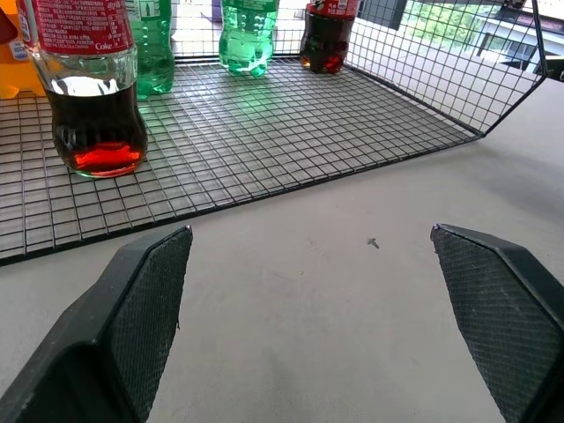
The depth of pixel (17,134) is 0.248 meters.
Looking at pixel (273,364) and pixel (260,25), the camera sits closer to pixel (273,364).
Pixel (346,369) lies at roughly 0.141 meters from the camera.
